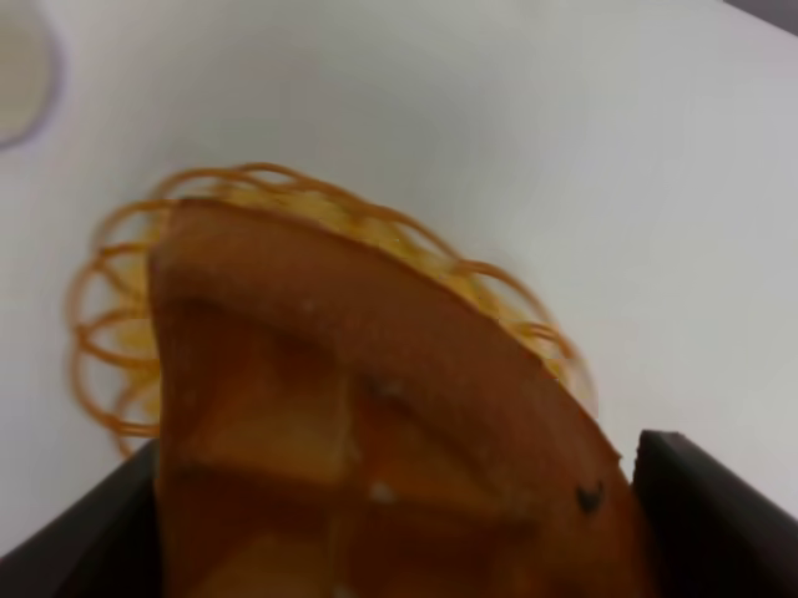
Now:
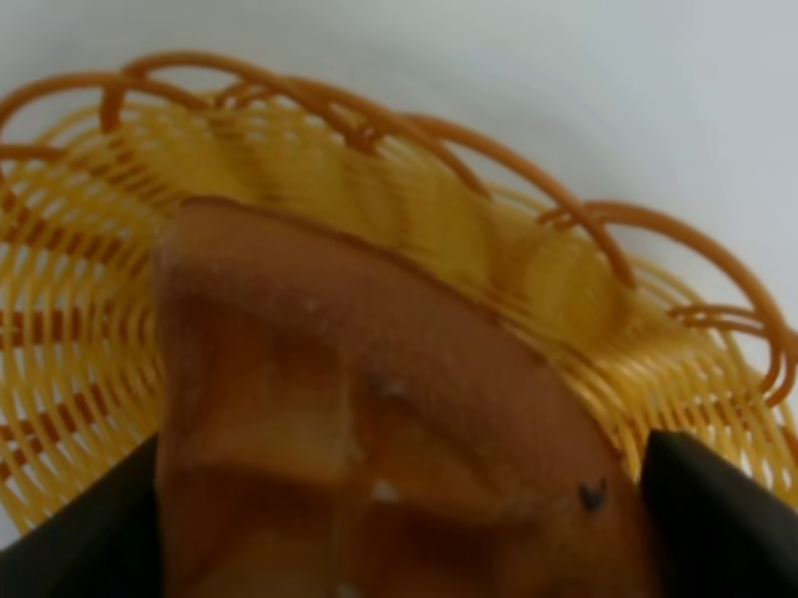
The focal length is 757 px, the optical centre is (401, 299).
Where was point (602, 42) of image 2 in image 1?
[508, 194]
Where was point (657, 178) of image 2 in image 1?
[531, 273]
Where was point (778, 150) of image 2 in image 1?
[600, 264]
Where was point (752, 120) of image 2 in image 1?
[587, 246]
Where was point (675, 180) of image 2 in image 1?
[541, 274]
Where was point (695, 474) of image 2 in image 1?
on the gripper
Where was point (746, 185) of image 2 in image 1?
[581, 282]
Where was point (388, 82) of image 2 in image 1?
[386, 202]
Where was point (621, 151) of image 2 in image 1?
[513, 255]
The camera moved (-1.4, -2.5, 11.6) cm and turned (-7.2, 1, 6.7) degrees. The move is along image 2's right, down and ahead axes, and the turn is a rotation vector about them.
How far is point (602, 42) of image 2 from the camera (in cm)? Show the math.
In image 1: (508, 194)
Lens distortion: small
With the camera's turn undone = (508, 194) rotated by (7.2, -1, -6.7) degrees = (478, 84)
Shift in x = 478 − 602 = -124 px
Pixels from centre = 478 − 401 = 77 px
Depth = (focal length × move right − pixels from centre × move ahead) ÷ shift = (757 × (-1.4) − 77 × 11.6) ÷ (-124) = (-1059.8 − 893.2) ÷ (-124) = -1953 ÷ (-124) = 15.8 cm
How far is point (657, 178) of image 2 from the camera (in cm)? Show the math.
In image 1: (531, 273)
Lens distortion: small
With the camera's turn undone = (531, 273) rotated by (7.2, -1, -6.7) degrees = (510, 163)
Shift in x = 510 − 657 = -147 px
Pixels from centre = 510 − 401 = 109 px
Depth = (focal length × move right − pixels from centre × move ahead) ÷ shift = (757 × (-1.4) − 109 × 11.6) ÷ (-147) = (-1059.8 − 1264.4) ÷ (-147) = -2324.2 ÷ (-147) = 15.8 cm
